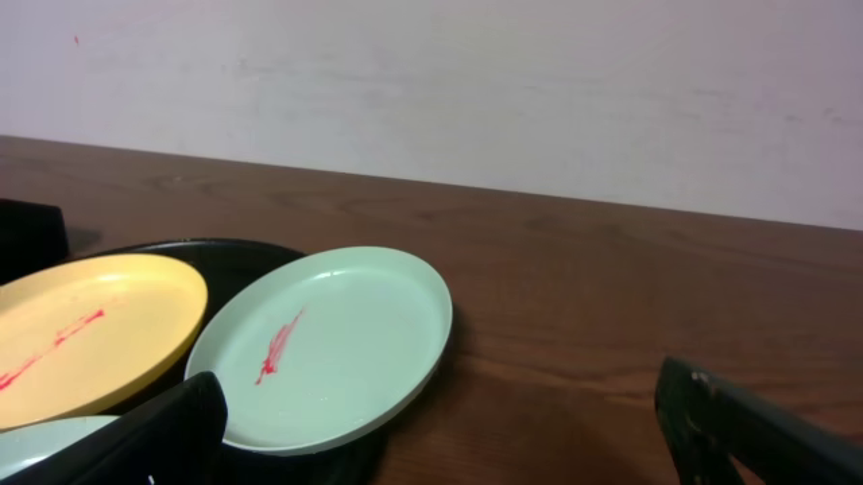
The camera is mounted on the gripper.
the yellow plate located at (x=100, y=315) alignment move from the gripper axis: 0.272 metres to the left / 0.134 metres down
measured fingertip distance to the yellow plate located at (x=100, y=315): 0.379 metres
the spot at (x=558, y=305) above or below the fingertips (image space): above
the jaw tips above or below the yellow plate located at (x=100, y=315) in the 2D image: below
